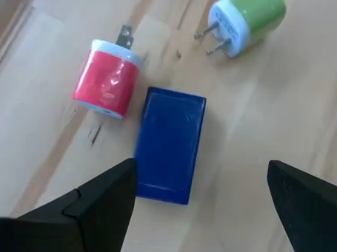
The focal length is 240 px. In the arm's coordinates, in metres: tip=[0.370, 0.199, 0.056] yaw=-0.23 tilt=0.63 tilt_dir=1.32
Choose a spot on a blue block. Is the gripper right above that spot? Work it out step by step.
Blue block: at (169, 144)
Spot straight below the gripper: (197, 181)
Error right in the image ≈ -0.016 m
Error up in the image ≈ 0.019 m
Image right, in the arm's axes = (cos(yaw), sin(yaw)) = (cos(-0.23), sin(-0.23)) = (0.974, -0.228)
Image up, in the arm's axes = (-sin(yaw), cos(yaw)) = (0.228, 0.974)
Move = error right × image right + error up × image up = -0.016 × (0.974, -0.228) + 0.019 × (0.228, 0.974) = (-0.011, 0.022) m
Target = tip + move = (0.370, 0.199) + (-0.011, 0.022) = (0.359, 0.221) m
Distance to move = √((-0.011)² + 0.022²) = 0.025 m
Lined up (within 0.02 m)? 0.025 ≥ 0.02, so no
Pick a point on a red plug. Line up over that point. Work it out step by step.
Red plug: at (107, 80)
Spot straight below the gripper: (197, 181)
Error right in the image ≈ -0.047 m
Error up in the image ≈ 0.048 m
Image right, in the arm's axes = (cos(yaw), sin(yaw)) = (cos(-0.23), sin(-0.23)) = (0.974, -0.228)
Image up, in the arm's axes = (-sin(yaw), cos(yaw)) = (0.228, 0.974)
Move = error right × image right + error up × image up = -0.047 × (0.974, -0.228) + 0.048 × (0.228, 0.974) = (-0.035, 0.057) m
Target = tip + move = (0.370, 0.199) + (-0.035, 0.057) = (0.335, 0.256) m
Distance to move = √((-0.035)² + 0.057²) = 0.067 m
Lined up to begin with (within 0.02 m)? 0.067 ≥ 0.02, so no
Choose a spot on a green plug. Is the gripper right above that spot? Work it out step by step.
Green plug: at (248, 20)
Spot straight below the gripper: (197, 181)
Error right in the image ≈ 0.028 m
Error up in the image ≈ 0.084 m
Image right, in the arm's axes = (cos(yaw), sin(yaw)) = (cos(-0.23), sin(-0.23)) = (0.974, -0.228)
Image up, in the arm's axes = (-sin(yaw), cos(yaw)) = (0.228, 0.974)
Move = error right × image right + error up × image up = 0.028 × (0.974, -0.228) + 0.084 × (0.228, 0.974) = (0.046, 0.075) m
Target = tip + move = (0.370, 0.199) + (0.046, 0.075) = (0.416, 0.274) m
Distance to move = √(0.046² + 0.075²) = 0.088 m
Lined up (within 0.02 m)? 0.088 ≥ 0.02, so no
